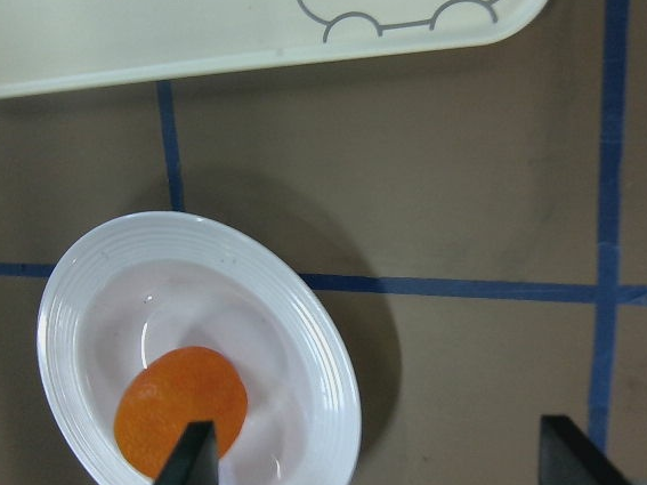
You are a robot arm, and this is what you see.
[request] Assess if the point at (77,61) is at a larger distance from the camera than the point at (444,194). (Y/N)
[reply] Y
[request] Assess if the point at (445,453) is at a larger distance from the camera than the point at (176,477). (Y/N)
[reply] Y
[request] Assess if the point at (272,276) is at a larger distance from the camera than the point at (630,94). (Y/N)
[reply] Y
